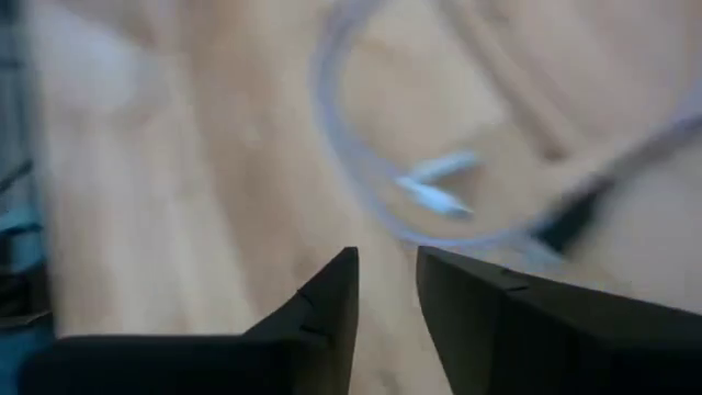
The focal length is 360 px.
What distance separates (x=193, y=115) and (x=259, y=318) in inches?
6.06

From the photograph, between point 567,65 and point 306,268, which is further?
point 306,268

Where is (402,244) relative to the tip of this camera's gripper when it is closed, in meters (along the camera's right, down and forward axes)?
(0.015, 0.003, 0.065)

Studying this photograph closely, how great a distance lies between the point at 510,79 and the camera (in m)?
0.163

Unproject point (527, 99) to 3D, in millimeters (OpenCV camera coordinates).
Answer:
(79, -45, 159)

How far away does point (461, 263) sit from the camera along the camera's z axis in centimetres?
8.9

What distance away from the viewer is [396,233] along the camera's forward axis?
176 mm

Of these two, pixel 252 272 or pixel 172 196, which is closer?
pixel 252 272

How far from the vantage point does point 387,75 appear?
193mm

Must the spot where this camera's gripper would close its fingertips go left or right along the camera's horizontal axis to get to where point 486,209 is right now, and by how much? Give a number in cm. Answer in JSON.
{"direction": "right", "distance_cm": 5.0}

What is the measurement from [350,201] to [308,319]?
5.13 inches

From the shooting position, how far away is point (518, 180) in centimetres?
15.5

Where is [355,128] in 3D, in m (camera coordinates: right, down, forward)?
(0.003, -0.039, 0.196)

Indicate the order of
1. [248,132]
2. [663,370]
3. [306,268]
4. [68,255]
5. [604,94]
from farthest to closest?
[68,255] → [248,132] → [306,268] → [604,94] → [663,370]

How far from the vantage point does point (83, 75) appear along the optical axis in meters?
0.341

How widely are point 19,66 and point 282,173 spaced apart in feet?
1.353

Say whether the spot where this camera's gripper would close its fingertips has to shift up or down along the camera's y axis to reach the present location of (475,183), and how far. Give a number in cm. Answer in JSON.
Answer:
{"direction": "up", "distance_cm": 2.6}

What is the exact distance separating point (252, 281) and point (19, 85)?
0.406 metres

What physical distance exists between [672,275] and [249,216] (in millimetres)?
202

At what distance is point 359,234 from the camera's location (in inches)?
7.28

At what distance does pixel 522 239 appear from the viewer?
0.150m

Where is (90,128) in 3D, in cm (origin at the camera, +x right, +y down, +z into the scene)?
(-23.6, -6.4, 32.0)

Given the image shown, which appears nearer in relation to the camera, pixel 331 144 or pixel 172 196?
pixel 331 144

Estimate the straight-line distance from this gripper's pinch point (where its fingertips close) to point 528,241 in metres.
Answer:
0.076

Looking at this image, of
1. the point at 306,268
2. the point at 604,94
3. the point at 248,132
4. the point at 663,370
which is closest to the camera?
the point at 663,370

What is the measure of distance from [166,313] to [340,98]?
0.183 meters

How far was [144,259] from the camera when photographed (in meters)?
0.257
